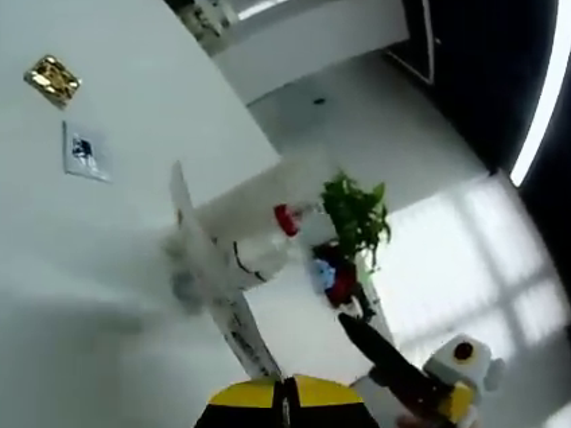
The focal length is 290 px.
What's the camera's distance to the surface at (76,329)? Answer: approximately 14.2 centimetres
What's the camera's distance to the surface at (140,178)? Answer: approximately 29.7 centimetres
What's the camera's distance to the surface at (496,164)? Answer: approximately 231.6 centimetres
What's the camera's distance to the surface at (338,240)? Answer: approximately 110.3 centimetres
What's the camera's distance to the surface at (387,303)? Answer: approximately 219.2 centimetres
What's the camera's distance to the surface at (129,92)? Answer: approximately 34.5 centimetres
